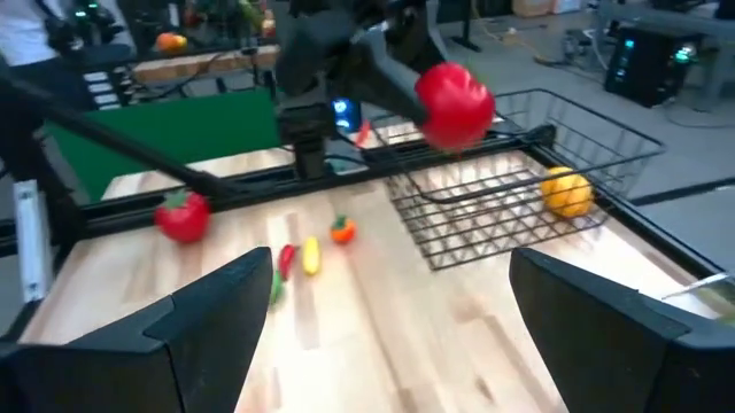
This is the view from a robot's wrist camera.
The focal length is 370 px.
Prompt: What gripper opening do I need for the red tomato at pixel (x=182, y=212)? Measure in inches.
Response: About 2.6 inches

